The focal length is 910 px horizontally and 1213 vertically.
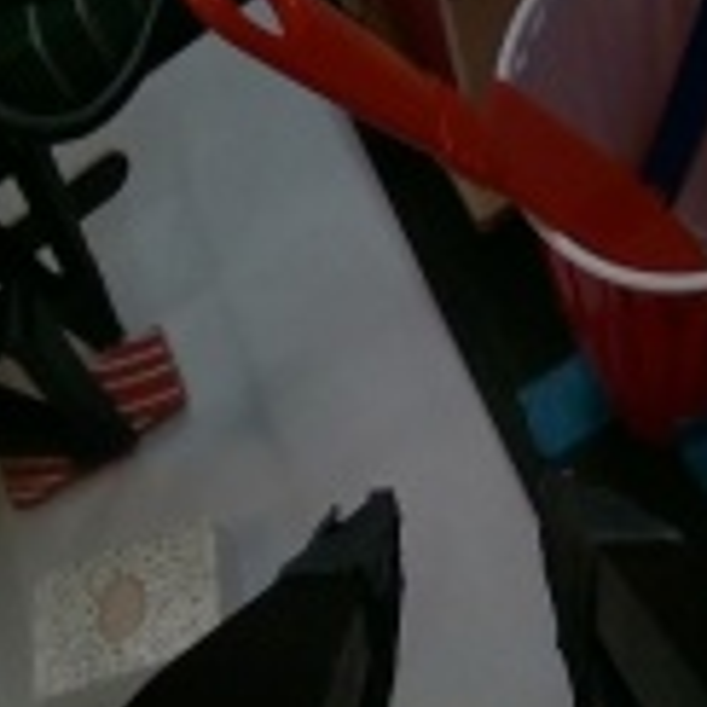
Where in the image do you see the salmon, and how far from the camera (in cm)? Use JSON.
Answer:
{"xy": [124, 396], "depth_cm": 35.7}

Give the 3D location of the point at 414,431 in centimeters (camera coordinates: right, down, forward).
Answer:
(2.2, 2.1, 32.6)

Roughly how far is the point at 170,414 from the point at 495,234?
0.136 metres

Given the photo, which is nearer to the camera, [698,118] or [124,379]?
[698,118]

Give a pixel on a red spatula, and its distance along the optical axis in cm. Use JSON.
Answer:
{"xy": [379, 72], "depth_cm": 19.4}

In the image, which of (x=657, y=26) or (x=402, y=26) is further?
(x=402, y=26)

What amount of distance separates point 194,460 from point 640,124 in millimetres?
185

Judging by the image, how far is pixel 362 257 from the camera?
1.194 ft

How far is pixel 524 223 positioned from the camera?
34.8 centimetres

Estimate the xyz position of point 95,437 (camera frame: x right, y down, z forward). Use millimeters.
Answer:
(-95, 24, 345)

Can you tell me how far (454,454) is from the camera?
12.51 inches

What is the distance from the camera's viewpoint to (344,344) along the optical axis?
35.0 cm

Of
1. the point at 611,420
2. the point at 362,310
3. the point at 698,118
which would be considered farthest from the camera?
the point at 362,310

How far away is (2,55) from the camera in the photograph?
0.426m

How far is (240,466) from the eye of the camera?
343mm

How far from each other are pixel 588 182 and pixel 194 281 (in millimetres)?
190

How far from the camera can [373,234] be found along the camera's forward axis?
0.366m

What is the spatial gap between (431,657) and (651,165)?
0.135 meters

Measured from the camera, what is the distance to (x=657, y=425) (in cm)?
28.0
